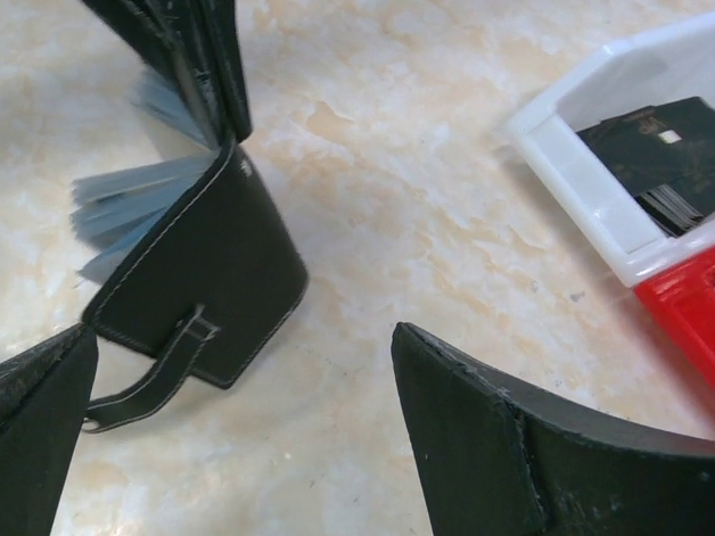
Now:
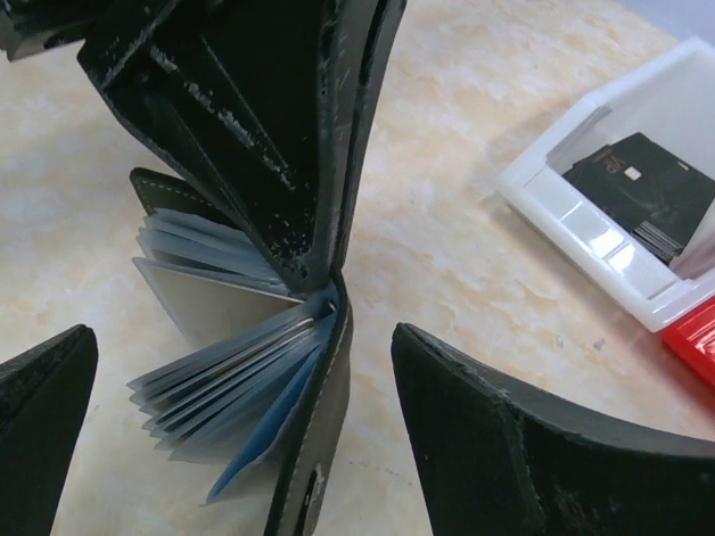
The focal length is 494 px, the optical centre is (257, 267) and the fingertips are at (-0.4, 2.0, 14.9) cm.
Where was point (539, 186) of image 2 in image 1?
[544, 134]
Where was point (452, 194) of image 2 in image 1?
[467, 139]
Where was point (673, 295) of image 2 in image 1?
[651, 251]
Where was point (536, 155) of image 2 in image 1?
[545, 102]
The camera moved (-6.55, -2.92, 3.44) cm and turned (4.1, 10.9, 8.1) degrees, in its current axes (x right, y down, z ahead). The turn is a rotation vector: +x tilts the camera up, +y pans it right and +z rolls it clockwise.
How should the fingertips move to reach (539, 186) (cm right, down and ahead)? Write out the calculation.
Match in image 1: (544, 134)
Lens distortion: small
With the camera's turn undone = (544, 134) rotated by (-4.1, -10.9, -8.1) degrees = (410, 151)
Shift in x = 410 - 539 = -129 px
Pixels from centre = 410 - 257 = 153 px
Depth = (focal length * move right - pixels from centre * move ahead) / shift = (494 * (-6.55) - 153 * 3.44) / (-129) = (-3235.7 - 526.32) / (-129) = -3762.02 / (-129) = 29.2 cm
Right of the camera ≈ 16.8 cm
Down from the camera ≈ -4.9 cm
From the fingertips = (right, down, depth) - fingertips = (16.8, -4.9, 29.2) - (-0.4, 2.0, 14.9) = (17.2, -6.9, 14.3) cm
Between the fingers? no
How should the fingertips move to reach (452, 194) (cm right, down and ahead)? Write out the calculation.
Match in image 1: (467, 139)
Lens distortion: small
With the camera's turn undone = (467, 139) rotated by (-4.1, -10.9, -8.1) degrees = (345, 162)
Shift in x = 345 - 452 = -107 px
Pixels from centre = 345 - 257 = 88 px
Depth = (focal length * move right - pixels from centre * move ahead) / shift = (494 * (-6.55) - 88 * 3.44) / (-107) = (-3235.7 - 302.72) / (-107) = -3538.42 / (-107) = 33.1 cm
Right of the camera = (x - centre x) * depth / focal length = (452 - 257) * 33.1 / 494 = 13.1 cm
Down from the camera = (y - centre y) * depth / focal length = (194 - 267) * 33.1 / 494 = -4.9 cm
From the fingertips = (right, down, depth) - fingertips = (13.1, -4.9, 33.1) - (-0.4, 2.0, 14.9) = (13.5, -6.9, 18.2) cm
Between the fingers? no
